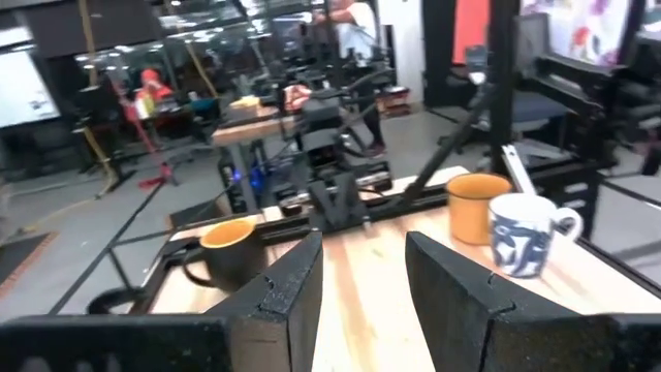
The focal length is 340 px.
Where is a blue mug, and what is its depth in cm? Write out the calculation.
Position in the image: (527, 217)
Endpoints: (491, 235), (578, 235)
Size in pixels = 578 - 491 = 87 px
Actual size ≈ 12.6 cm
Distance from the camera = focal length · actual size / size in pixels = 340 · 12.6 / 87 = 49.2 cm
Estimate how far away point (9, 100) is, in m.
4.019
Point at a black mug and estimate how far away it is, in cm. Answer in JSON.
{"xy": [230, 252], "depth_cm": 52.3}
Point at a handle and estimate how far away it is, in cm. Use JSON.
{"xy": [565, 213], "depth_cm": 46.4}
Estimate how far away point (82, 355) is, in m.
0.036
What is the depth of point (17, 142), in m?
4.425
